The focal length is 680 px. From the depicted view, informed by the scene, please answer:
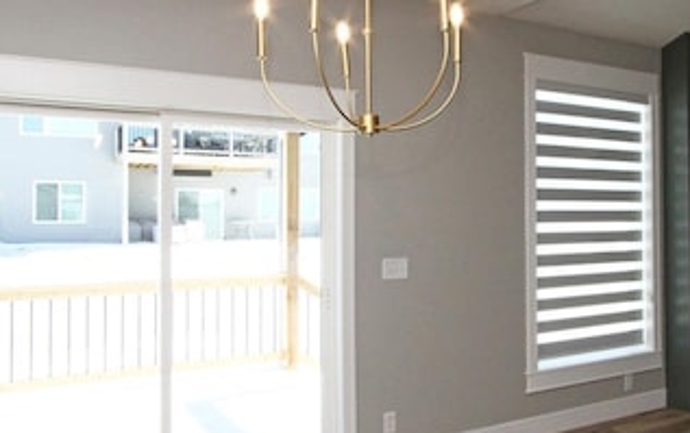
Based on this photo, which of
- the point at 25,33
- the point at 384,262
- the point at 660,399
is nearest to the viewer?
the point at 25,33

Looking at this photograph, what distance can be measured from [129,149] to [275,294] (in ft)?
4.70

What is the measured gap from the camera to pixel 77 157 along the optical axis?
161 inches

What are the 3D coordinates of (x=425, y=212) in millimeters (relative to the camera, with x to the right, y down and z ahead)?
(509, -24, 4192)

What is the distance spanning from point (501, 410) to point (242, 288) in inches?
83.4

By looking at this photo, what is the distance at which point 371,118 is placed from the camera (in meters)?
2.10

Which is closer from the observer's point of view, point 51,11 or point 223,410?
point 51,11

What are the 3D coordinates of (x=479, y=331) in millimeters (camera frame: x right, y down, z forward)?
(882, 749, 4316)

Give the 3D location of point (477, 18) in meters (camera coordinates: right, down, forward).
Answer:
(0.87, -1.27, 4.40)

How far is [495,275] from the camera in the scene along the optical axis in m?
4.39

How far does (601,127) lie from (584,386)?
1.93m

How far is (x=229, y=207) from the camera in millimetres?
4289

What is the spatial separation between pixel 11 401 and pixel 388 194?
285 cm

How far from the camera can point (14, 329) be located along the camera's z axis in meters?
4.94

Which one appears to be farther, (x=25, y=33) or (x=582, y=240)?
(x=582, y=240)

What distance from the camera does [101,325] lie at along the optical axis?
16.8 feet

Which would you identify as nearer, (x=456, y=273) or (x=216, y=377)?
(x=456, y=273)

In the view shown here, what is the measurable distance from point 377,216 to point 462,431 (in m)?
1.48

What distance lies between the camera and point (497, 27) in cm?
446

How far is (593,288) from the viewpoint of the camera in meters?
4.80

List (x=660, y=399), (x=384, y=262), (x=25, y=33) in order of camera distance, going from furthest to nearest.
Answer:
(x=660, y=399)
(x=384, y=262)
(x=25, y=33)

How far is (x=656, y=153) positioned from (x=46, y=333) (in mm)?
4582

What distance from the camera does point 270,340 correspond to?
17.6ft
